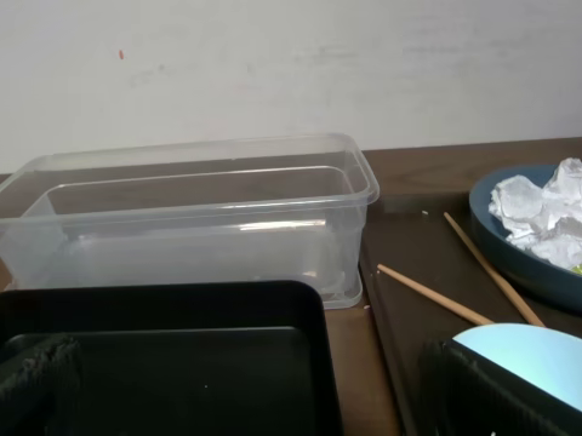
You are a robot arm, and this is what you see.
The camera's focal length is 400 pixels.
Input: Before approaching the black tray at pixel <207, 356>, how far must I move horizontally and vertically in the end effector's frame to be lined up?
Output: 0.031 m left; 0.150 m down
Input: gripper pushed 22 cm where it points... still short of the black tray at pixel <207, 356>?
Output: No
